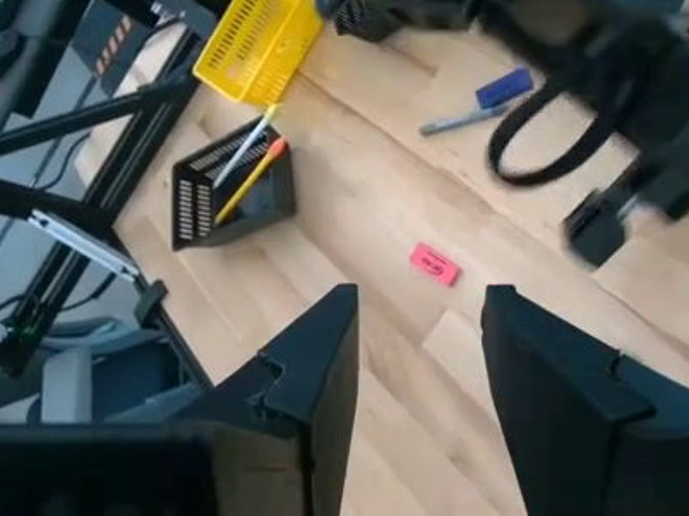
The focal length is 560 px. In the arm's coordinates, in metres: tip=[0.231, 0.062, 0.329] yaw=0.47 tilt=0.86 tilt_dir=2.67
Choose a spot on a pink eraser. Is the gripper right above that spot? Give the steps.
Pink eraser: pixel (434, 264)
Going straight down, the gripper lands at: (675, 362)
Gap right in the picture ~ -0.179 m
Gap up in the picture ~ 0.089 m
Picture right, in the arm's axes = (cos(yaw), sin(yaw)) = (cos(0.47), sin(0.47)) = (0.892, 0.453)
Picture up, in the arm's axes = (-sin(yaw), cos(yaw)) = (-0.453, 0.892)
Move = gap right * picture right + gap up * picture up = -0.179 * (0.892, 0.453) + 0.089 * (-0.453, 0.892) = (-0.200, -0.002) m
Goal = tip + move = (0.231, 0.062) + (-0.200, -0.002) = (0.031, 0.060) m
Distance to move = sqrt((-0.200)**2 + (-0.002)**2) = 0.200 m
Lined up (within 0.02 m)? 0.200 >= 0.02, so no
